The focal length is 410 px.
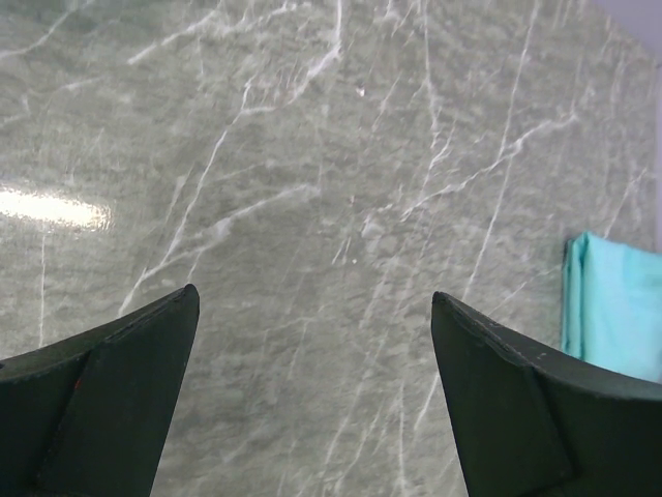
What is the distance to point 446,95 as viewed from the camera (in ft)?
1.42

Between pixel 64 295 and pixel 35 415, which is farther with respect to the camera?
pixel 64 295

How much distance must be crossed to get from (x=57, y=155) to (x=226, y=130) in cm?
11.3

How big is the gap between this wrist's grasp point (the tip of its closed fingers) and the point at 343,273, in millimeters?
207

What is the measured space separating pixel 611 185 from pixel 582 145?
3.51 inches

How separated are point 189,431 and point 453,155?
358 mm

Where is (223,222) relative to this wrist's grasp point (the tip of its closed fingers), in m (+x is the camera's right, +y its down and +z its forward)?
(-0.074, -0.040, 0.156)

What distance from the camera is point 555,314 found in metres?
0.51

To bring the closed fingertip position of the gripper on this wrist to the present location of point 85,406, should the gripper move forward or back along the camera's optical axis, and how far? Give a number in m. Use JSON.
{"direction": "back", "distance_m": 0.067}

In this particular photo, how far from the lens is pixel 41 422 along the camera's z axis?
0.07 metres

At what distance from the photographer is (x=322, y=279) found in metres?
0.34

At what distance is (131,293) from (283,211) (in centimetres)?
12.8

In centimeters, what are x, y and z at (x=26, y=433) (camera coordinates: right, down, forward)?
(-5.0, 3.0, 6.7)

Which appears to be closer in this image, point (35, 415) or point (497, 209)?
point (35, 415)

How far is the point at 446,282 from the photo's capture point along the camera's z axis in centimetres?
41.6

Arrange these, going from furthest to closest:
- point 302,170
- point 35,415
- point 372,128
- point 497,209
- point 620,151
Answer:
point 620,151, point 497,209, point 372,128, point 302,170, point 35,415

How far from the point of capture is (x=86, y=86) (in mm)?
265

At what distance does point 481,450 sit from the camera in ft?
0.33

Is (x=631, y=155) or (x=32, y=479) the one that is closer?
(x=32, y=479)

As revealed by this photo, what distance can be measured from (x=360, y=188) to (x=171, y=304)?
10.45 inches

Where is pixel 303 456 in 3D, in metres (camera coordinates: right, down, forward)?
(-0.021, 0.166, 0.327)

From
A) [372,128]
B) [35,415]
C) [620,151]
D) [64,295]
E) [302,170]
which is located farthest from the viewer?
[620,151]

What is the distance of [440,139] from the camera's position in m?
0.42

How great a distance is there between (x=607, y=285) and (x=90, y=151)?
0.59 metres

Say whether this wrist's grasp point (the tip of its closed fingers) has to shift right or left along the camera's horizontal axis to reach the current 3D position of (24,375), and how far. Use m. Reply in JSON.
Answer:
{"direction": "left", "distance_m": 0.048}

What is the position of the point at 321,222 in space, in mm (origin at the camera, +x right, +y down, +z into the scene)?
(-7, -25, 347)

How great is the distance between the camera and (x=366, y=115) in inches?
14.88
